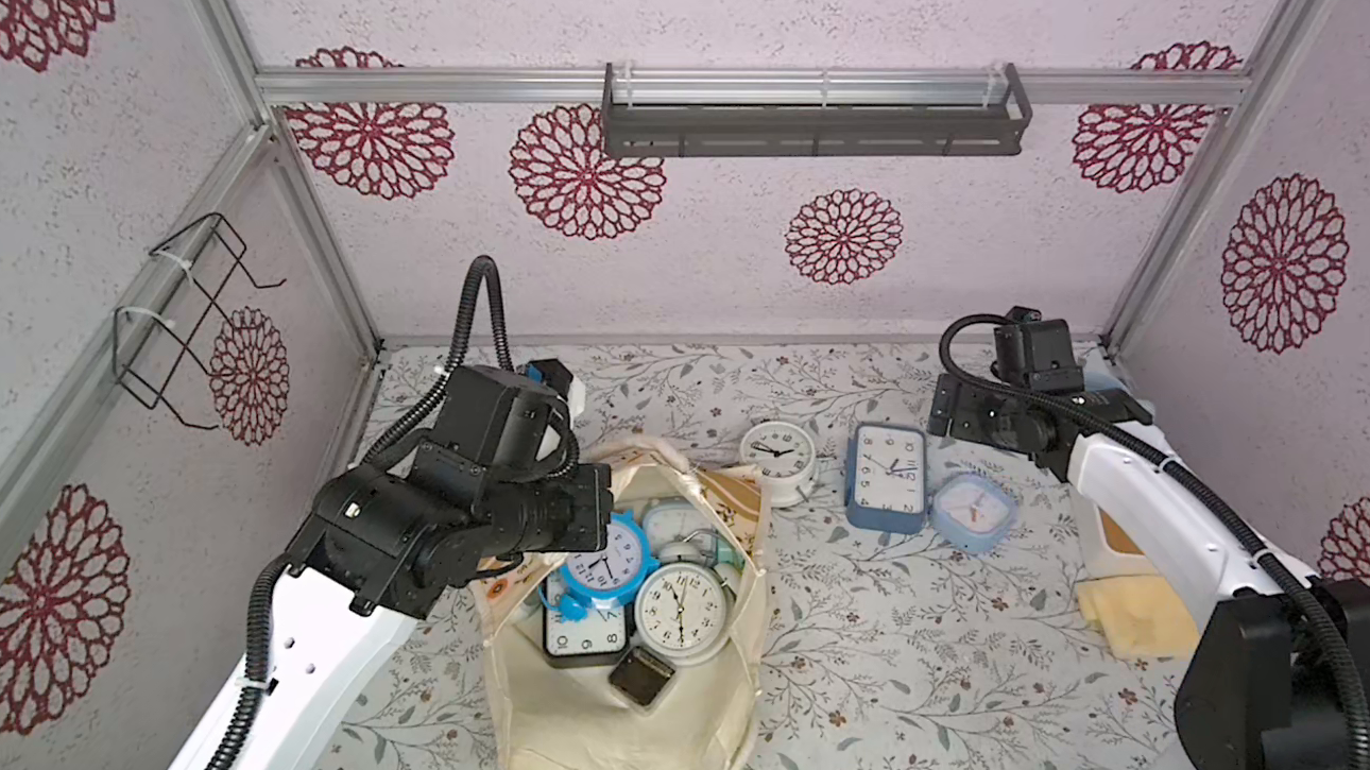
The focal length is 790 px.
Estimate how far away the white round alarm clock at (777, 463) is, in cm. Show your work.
True size ≈ 11.4 cm
Endpoints: (777, 421), (777, 505)
Size in the image = 505 − 421 = 84 px
Distance from the camera = focal length × true size / size in the image = 790 × 11.4 / 84 = 107.2 cm
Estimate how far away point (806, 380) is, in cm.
119.2
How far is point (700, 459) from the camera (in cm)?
109.7
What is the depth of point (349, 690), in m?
0.432
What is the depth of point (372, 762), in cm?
84.1
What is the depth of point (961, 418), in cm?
81.8
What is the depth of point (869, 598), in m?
0.963
